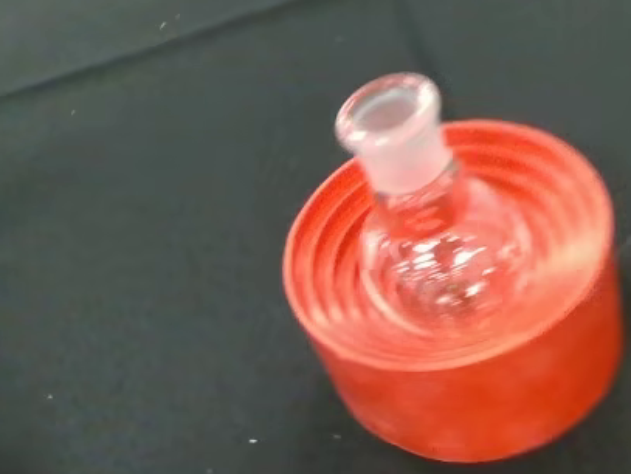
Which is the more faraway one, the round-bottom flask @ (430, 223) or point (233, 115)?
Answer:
point (233, 115)
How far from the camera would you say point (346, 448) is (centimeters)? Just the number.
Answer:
29.2
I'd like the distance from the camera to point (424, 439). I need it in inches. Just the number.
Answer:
10.7
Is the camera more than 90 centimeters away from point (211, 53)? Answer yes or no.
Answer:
No.
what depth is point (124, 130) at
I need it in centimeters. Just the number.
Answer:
43.8
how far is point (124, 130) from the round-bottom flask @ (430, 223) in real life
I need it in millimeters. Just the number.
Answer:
215
